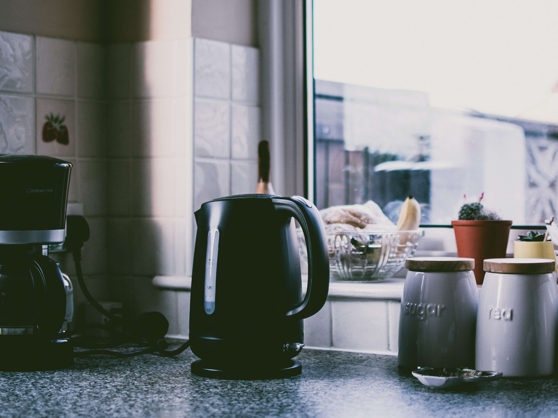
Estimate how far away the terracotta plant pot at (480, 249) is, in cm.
143.6
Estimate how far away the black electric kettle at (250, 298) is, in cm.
120.2
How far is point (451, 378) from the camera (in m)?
1.139
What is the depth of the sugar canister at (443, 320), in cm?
123.9
